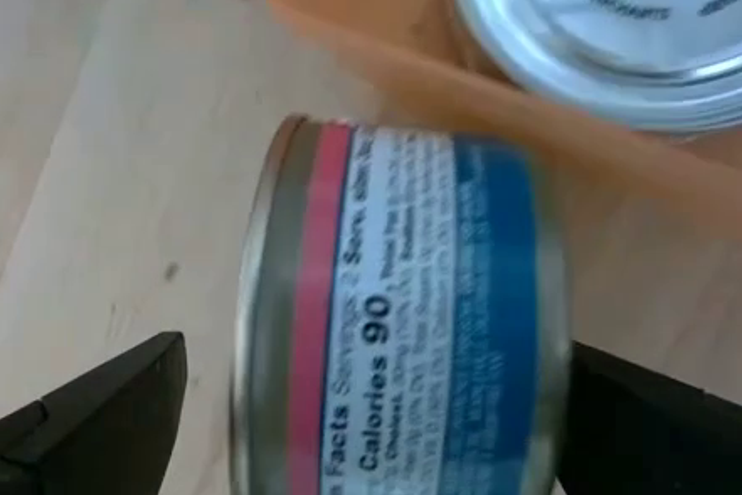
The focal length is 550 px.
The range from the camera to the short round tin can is 6.9 centimeters.
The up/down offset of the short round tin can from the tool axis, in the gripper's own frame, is 2.2 centimeters up.
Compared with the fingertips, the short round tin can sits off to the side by 0.3 centimeters right.
